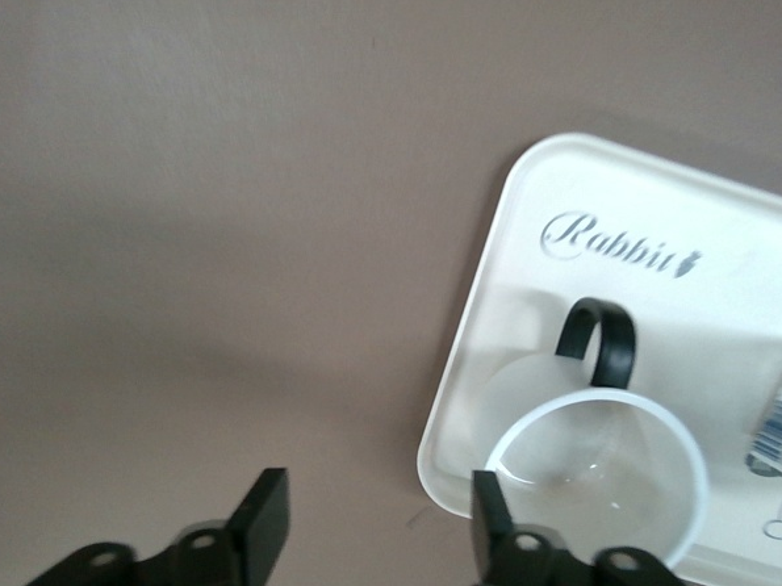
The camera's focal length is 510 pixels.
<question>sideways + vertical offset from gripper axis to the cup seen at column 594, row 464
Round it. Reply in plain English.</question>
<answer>The sideways and vertical offset from the gripper's axis to the cup seen at column 594, row 464 is 12 cm right and 3 cm down.</answer>
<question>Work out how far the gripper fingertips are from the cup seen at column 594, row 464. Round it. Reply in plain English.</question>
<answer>The cup seen at column 594, row 464 is located 18 cm from the end effector's fingertips.</answer>
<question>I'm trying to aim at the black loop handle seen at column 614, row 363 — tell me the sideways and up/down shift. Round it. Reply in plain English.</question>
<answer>Pointing the fingers straight at the black loop handle seen at column 614, row 363 calls for a shift of 10 cm right and 4 cm up.</answer>
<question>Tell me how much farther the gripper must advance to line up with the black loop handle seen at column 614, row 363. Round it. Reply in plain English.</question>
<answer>The remaining forward travel before the fingers are even with the black loop handle seen at column 614, row 363 is 5 cm.</answer>
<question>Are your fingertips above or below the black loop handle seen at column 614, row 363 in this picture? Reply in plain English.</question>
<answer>In the picture, the fingertips are below the black loop handle seen at column 614, row 363.</answer>
